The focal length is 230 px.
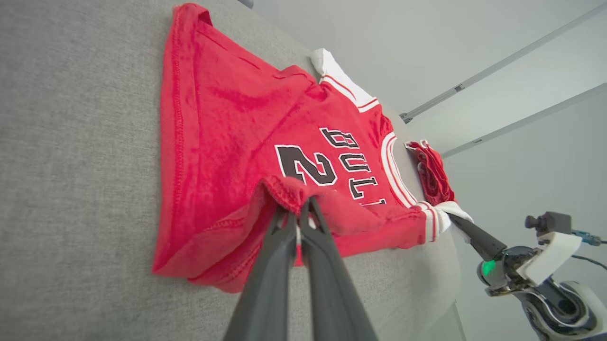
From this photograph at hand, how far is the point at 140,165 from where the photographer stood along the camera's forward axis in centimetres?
14.4

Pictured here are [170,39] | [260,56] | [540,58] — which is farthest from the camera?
[540,58]

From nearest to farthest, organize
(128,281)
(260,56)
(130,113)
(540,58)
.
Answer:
1. (128,281)
2. (130,113)
3. (260,56)
4. (540,58)

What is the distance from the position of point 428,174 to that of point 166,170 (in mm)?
502

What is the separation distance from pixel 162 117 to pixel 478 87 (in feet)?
4.624

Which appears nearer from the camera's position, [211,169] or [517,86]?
[211,169]

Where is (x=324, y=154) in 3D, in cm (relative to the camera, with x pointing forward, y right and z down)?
(27.4, 2.5, -3.2)

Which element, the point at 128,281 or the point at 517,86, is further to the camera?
the point at 517,86

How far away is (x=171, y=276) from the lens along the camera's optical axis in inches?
5.31

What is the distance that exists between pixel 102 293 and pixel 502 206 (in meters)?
1.410

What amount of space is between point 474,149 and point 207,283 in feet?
4.623

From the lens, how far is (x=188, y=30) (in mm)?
189

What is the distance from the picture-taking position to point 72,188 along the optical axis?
0.386 feet

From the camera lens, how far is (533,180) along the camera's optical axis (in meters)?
0.994

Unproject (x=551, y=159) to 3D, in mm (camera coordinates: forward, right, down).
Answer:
(960, 1083, -93)

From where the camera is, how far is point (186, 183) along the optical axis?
0.501 feet

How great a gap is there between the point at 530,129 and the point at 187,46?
1.415 meters

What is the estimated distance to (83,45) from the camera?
0.145 metres

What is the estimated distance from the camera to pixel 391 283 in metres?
0.303

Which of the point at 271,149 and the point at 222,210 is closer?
the point at 222,210

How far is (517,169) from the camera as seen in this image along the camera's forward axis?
103.8 cm

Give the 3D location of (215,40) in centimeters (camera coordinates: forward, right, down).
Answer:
(21.5, -8.3, -13.2)

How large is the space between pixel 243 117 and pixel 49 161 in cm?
13.0
